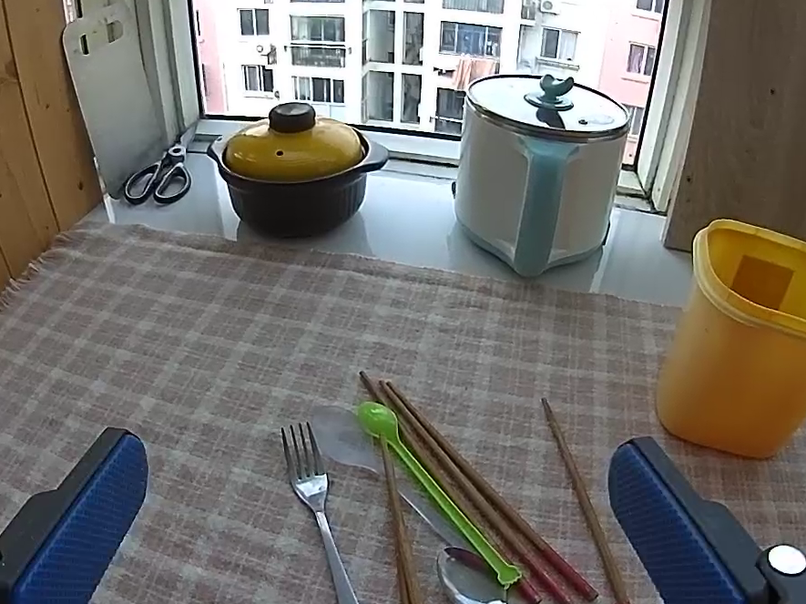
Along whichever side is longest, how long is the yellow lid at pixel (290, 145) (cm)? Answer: 14
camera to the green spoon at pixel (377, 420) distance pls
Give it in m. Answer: 0.39
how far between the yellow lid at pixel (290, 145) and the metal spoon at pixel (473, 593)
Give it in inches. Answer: 17
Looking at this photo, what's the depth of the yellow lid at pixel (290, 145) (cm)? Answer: 55
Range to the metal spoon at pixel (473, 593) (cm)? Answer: 28
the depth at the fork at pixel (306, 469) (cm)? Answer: 36
